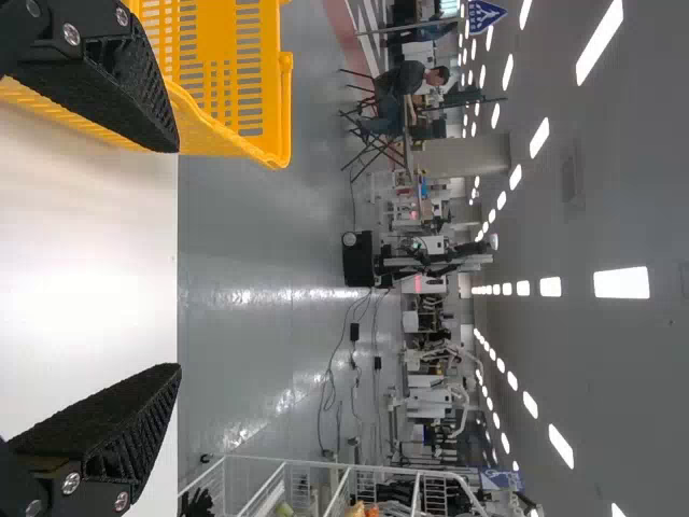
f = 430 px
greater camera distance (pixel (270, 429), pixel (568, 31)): pixel (568, 31)
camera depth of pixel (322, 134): 398 cm
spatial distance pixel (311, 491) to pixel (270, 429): 77 cm
